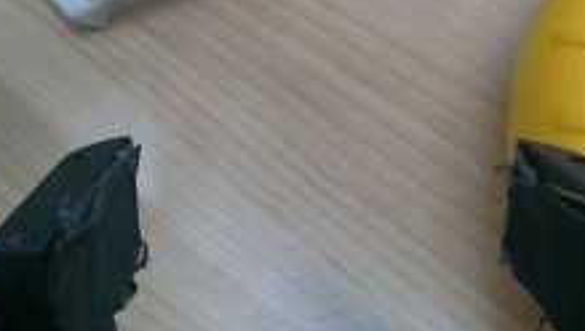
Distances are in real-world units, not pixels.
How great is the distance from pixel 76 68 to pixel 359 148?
0.313 feet

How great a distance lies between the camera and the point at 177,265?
0.148 m

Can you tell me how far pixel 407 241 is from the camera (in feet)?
0.508

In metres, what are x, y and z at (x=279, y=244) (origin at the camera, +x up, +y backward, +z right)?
(-0.020, -0.153, -0.004)

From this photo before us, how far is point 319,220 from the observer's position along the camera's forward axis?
0.158 m

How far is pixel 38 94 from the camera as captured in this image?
0.180 m

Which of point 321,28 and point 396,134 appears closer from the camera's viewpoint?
point 396,134

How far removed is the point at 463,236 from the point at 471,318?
2.3 cm

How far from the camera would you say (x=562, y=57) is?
145 millimetres

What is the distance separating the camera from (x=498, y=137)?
0.176m

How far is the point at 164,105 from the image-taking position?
0.179m

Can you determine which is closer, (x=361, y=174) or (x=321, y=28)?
(x=361, y=174)

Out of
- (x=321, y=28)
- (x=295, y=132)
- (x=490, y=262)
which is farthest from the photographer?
(x=321, y=28)

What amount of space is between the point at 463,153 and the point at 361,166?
3.1 cm

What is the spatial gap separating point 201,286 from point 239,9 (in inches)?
4.12

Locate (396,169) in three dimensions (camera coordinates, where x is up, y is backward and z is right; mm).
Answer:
(-1, -168, 30)

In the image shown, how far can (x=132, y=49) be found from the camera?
0.631ft

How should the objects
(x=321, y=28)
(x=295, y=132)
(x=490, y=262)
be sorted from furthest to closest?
(x=321, y=28) > (x=295, y=132) > (x=490, y=262)

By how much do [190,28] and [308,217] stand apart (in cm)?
8.4

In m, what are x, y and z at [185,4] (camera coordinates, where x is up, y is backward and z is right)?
(0.058, -0.206, -0.039)

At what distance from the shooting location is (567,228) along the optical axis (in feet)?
0.265

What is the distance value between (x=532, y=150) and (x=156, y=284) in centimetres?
9.4
